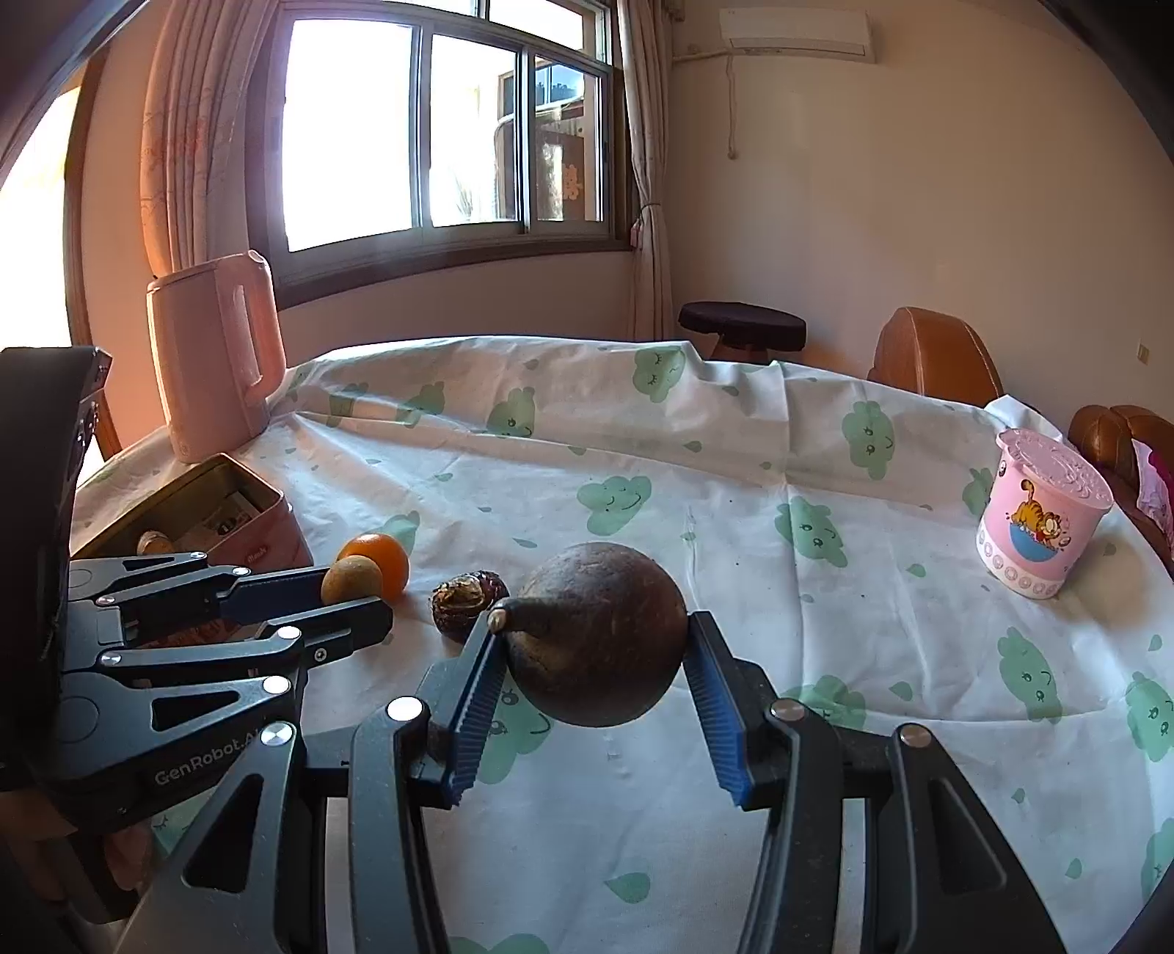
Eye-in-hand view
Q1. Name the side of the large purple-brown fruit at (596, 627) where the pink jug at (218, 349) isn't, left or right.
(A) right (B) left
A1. (A) right

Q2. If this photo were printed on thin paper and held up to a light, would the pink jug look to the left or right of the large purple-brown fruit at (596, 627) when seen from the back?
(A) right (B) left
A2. (A) right

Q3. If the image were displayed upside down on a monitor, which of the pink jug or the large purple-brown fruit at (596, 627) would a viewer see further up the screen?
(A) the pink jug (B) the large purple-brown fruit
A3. (B) the large purple-brown fruit

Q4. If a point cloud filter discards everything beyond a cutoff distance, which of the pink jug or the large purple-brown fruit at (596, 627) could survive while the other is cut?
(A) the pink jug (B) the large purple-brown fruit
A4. (B) the large purple-brown fruit

